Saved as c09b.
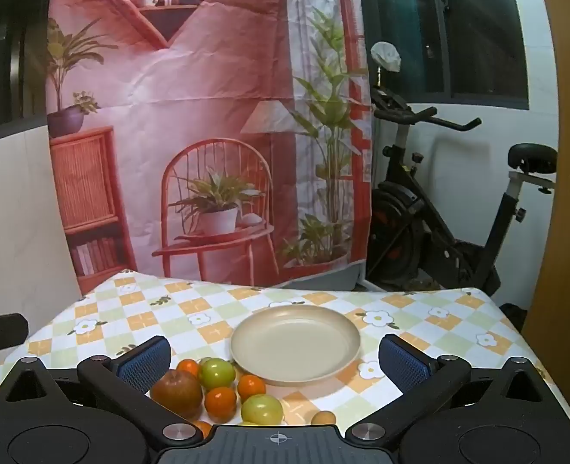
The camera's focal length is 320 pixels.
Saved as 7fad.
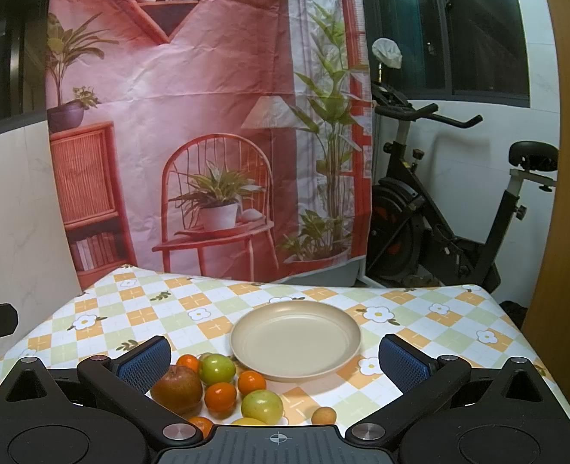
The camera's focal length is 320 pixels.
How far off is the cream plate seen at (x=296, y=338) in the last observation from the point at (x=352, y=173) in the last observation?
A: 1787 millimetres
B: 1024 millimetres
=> B
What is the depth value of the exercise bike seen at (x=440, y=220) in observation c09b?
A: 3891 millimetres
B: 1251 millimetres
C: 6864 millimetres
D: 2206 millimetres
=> B
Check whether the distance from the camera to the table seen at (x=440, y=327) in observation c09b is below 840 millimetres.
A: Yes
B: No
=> A
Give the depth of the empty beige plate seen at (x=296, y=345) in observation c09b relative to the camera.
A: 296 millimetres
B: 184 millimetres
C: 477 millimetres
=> C
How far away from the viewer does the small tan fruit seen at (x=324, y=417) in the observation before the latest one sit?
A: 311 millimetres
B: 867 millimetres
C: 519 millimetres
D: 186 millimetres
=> A
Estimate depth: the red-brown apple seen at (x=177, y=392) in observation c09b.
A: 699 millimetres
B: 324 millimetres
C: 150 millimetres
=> B
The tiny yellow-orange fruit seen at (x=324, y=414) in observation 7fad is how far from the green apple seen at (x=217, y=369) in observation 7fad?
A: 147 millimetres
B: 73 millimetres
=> A
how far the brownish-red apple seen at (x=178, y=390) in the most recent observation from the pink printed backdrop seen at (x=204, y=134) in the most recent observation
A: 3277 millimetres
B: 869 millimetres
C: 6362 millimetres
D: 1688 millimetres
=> B
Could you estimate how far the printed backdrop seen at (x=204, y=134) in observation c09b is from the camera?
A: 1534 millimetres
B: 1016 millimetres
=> B
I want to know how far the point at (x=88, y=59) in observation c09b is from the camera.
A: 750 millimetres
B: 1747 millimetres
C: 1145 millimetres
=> A
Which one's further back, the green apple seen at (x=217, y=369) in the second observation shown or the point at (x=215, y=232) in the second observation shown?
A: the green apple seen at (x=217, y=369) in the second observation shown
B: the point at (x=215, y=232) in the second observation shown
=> B
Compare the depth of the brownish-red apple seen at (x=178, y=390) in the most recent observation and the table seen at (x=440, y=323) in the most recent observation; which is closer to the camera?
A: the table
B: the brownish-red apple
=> B
